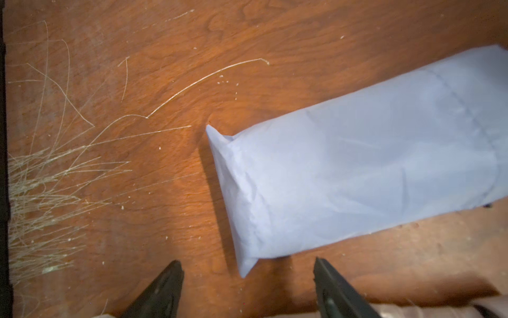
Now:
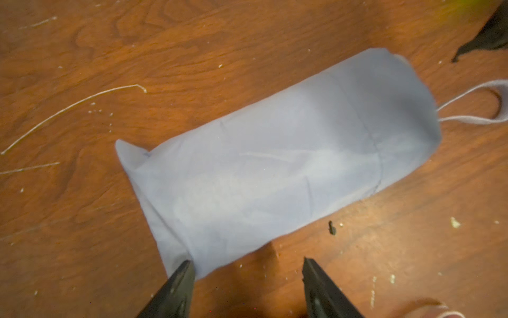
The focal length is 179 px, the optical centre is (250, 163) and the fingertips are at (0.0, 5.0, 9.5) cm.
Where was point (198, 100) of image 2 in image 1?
[320, 69]
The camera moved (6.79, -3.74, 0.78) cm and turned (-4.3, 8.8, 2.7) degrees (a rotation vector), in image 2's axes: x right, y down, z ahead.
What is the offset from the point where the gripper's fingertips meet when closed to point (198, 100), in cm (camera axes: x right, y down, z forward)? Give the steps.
In image 1: (320, 69)
Lens distortion: small
Without the rotation = (320, 69) rotated by (4.3, -8.8, -2.7) degrees = (287, 53)
Disparity in x = 287 - 198 = 89 px
Pixels from centre = 287 - 250 = 37 px
Depth = (focal length * move right - pixels from centre * move ahead) / disparity = (179 * 6.79 - 37 * 0.78) / 89 = (1215.41 - 28.86) / 89 = 1186.55 / 89 = 13.3 cm
Right of the camera ≈ -3.9 cm
Down from the camera ≈ -4.5 cm
Offset = (right, down, depth) - fingertips = (-3.9, -4.5, 13.3) - (0.0, 5.0, 9.5) = (-3.9, -9.5, 3.8) cm
Between the fingers? no
